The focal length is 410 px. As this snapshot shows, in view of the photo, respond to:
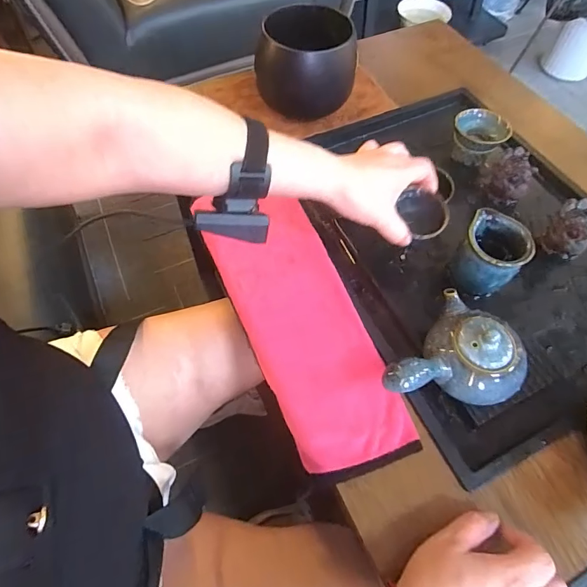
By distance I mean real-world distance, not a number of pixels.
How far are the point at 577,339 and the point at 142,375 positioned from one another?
1.640ft

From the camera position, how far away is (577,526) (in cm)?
37.7

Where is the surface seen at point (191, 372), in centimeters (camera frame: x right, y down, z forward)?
(-12.7, 9.6, 50.7)

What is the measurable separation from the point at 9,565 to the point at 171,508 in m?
0.20

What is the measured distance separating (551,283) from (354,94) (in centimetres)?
40.4

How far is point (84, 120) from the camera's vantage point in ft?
0.78

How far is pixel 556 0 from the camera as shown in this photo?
4.510ft

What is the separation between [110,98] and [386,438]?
14.45 inches

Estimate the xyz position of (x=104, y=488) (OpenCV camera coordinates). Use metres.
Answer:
(-0.138, 0.140, 0.302)

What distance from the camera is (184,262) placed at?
3.617ft

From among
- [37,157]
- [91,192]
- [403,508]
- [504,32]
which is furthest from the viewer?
[504,32]

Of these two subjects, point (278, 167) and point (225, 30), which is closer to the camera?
point (278, 167)

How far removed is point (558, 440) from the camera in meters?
0.41

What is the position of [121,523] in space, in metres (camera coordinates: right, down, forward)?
(-0.127, 0.167, 0.308)

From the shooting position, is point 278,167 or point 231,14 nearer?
point 278,167

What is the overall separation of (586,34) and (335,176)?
1607 millimetres

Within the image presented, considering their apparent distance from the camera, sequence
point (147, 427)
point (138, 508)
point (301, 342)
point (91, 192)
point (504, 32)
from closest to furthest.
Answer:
point (91, 192), point (138, 508), point (301, 342), point (147, 427), point (504, 32)

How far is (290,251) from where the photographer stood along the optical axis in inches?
19.66

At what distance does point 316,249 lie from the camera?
0.50 metres

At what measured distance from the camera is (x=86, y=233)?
1048 mm

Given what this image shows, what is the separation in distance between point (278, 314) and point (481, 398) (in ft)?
0.72

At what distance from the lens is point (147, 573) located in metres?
0.33

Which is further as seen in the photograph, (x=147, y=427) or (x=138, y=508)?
(x=147, y=427)
